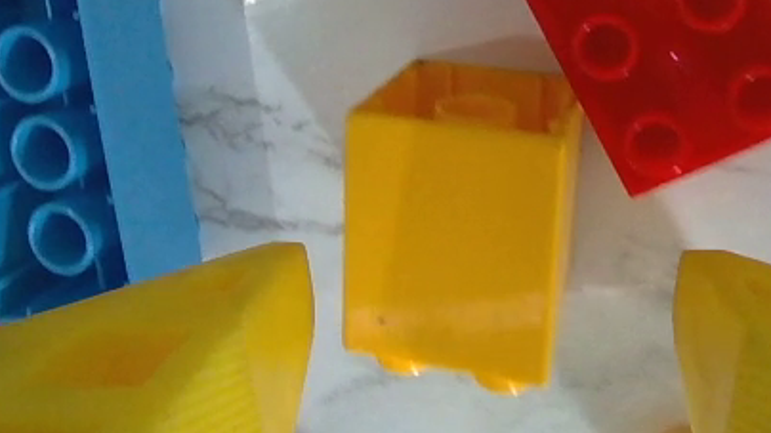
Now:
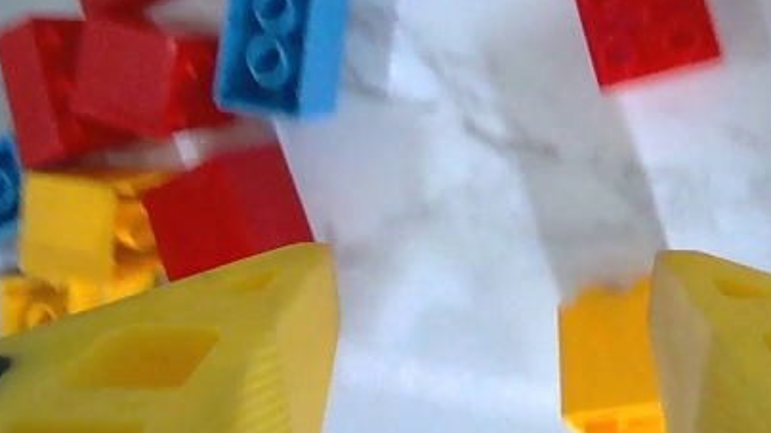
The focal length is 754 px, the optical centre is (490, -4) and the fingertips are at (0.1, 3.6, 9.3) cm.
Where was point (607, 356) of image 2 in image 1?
out of view
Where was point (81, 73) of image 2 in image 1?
out of view
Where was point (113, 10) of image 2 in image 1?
out of view
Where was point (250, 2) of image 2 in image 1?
[7, 156]
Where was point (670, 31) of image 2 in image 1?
[740, 86]
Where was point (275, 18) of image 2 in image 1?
[54, 169]
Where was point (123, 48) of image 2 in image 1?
out of view
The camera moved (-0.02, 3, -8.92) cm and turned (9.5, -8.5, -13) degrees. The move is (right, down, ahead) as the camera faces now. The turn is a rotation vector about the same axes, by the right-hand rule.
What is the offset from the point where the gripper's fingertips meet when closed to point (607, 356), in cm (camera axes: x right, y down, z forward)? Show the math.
Same point in image 1: out of view, so can't triangulate
Estimated depth ≈ 18.6 cm
Right of the camera = (x - centre x) · depth / focal length = (607 - 490) · 18.6 / 754 = 2.9 cm
Down from the camera = (y - centre y) · depth / focal length = (356 - (-4)) · 18.6 / 754 = 8.9 cm
From the fingertips = (right, down, depth) - fingertips = (2.9, 8.9, 18.6) - (0.1, 3.6, 9.3) = (2.8, 5.3, 9.3) cm
Would the fingertips close on that exact spot? no
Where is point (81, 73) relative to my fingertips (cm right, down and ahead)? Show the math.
Same point in image 1: out of view, so can't triangulate
Estimated depth ≈ 23.7 cm
Right of the camera = (x - centre x) · depth / focal length = (81 - 490) · 23.7 / 754 = -12.9 cm
Down from the camera = (y - centre y) · depth / focal length = (73 - (-4)) · 23.7 / 754 = 2.4 cm
From the fingertips = (right, down, depth) - fingertips = (-12.9, 2.4, 23.7) - (0.1, 3.6, 9.3) = (-13.0, -1.2, 14.4) cm
Would the fingertips close on that exact spot? no
